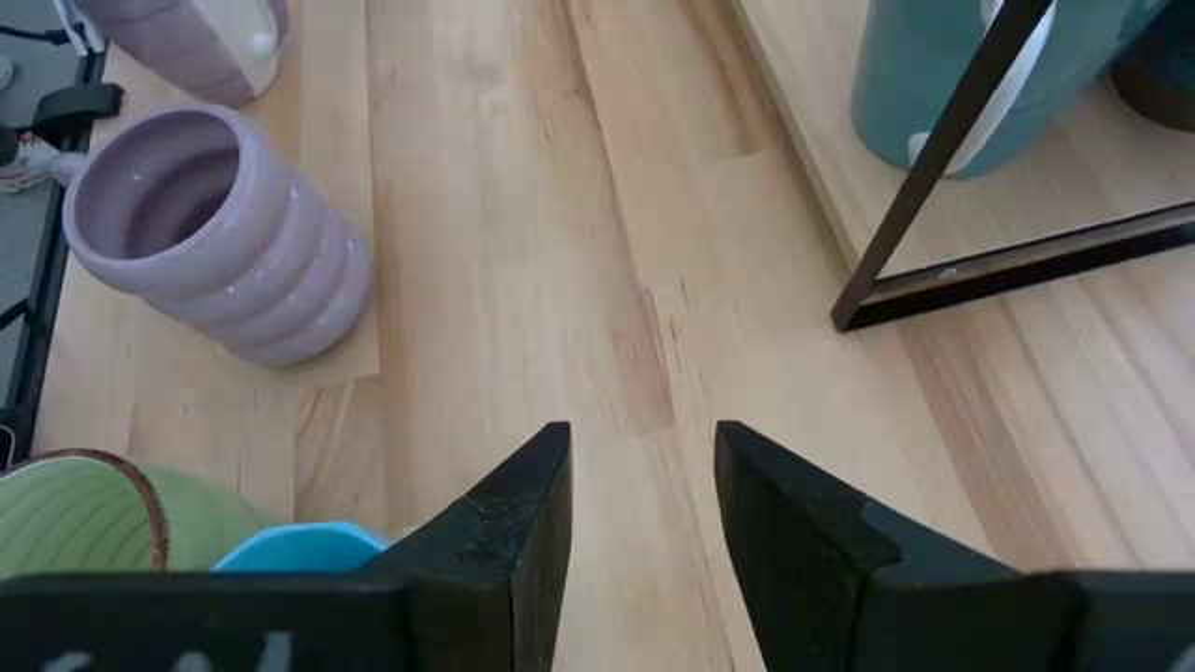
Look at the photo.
<question>Turning the camera which way, left or right, would fail to move the ringed purple mug near (180,178) toward the centre of the frame?</question>
<answer>Right</answer>
<question>For the shortest reach from an image edge to the ringed purple mug near (180,178), should the arm enter from the left or right edge?</question>
<answer>Left</answer>
<question>Scanning the photo from its right edge to its left, does the centre come after or before the blue mug near (923,36)?</question>
<answer>After</answer>
